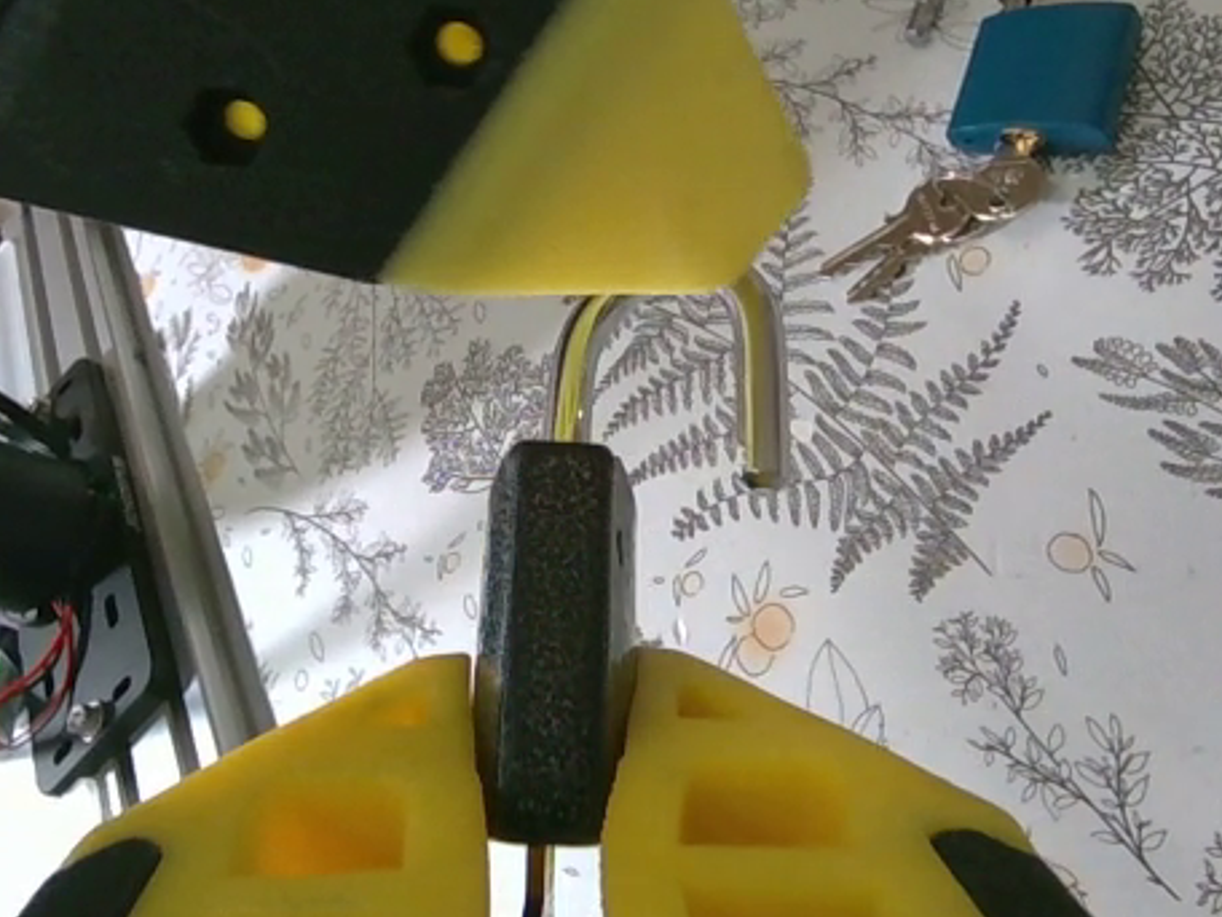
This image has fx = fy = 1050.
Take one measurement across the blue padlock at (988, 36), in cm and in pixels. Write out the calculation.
Actual size ≈ 6.2 cm
Endpoints: (906, 34), (1139, 41)
Apparent size = √((1139 − 906)² + (41 − 34)²) = 233 px
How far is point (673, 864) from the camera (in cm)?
6.1
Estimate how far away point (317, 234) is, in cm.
7.8
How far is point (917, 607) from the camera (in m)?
0.226
